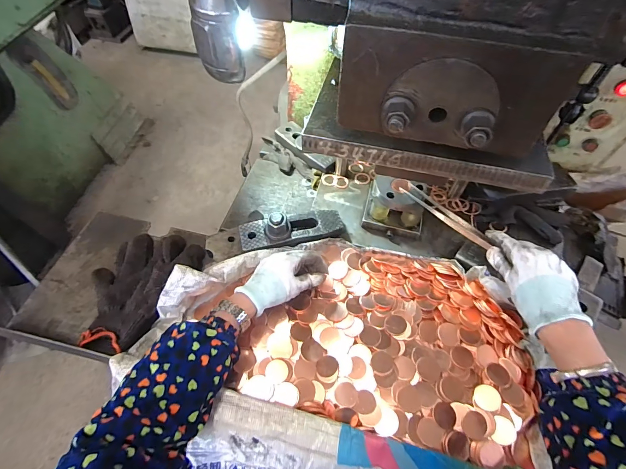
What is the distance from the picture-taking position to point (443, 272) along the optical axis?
1.729 feet

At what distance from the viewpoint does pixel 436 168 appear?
1.298ft

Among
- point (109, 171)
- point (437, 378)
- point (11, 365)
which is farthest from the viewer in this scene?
point (109, 171)

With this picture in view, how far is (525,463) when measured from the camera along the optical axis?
1.300 feet

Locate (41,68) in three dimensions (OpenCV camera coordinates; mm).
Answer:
(-1209, -737, 1485)

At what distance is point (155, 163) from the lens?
6.904 feet

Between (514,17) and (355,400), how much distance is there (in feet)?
1.43

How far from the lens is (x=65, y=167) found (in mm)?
1739

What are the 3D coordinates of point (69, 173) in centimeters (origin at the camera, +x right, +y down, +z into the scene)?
(-129.9, -32.8, 178.3)

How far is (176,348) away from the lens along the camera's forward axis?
14.93 inches

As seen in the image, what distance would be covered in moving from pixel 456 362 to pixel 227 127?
1.97 m

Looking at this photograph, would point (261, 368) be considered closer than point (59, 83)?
Yes

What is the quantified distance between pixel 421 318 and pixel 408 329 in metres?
0.03

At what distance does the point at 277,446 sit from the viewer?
1.297 ft

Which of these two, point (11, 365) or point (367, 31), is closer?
point (367, 31)

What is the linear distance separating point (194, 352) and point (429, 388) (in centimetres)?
29.6

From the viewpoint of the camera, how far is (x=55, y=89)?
1596mm

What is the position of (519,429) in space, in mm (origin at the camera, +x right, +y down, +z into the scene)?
(252, 238, 408)

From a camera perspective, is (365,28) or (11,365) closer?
(365,28)

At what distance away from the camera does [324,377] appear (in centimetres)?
44.4

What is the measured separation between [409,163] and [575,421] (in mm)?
303

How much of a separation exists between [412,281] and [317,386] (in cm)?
21.2

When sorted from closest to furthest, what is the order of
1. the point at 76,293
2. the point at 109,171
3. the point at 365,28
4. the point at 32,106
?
the point at 365,28 < the point at 76,293 < the point at 32,106 < the point at 109,171
